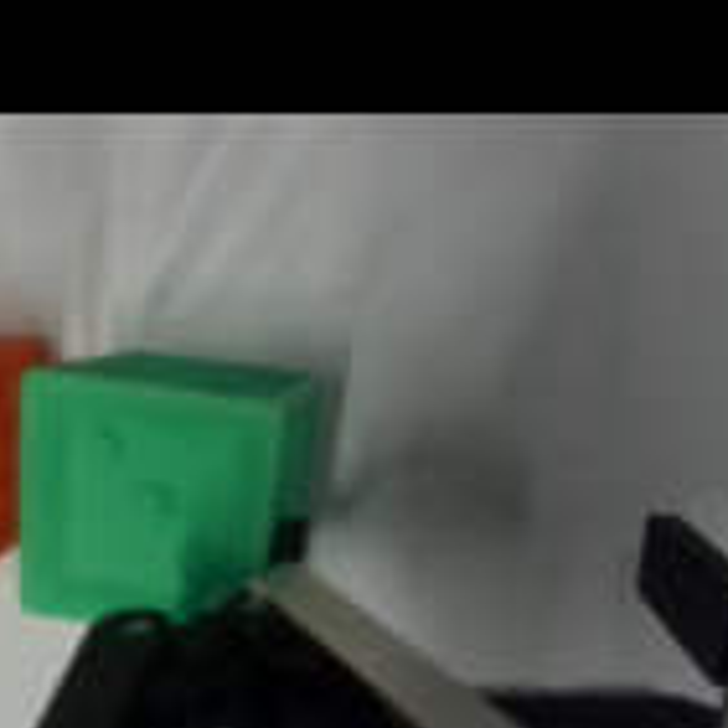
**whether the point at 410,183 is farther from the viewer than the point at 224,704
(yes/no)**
yes

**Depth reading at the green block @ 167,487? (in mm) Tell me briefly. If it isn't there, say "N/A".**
About 124 mm.

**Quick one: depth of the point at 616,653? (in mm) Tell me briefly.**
165 mm, roughly.

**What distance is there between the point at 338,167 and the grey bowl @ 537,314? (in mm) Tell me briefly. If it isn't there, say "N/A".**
N/A

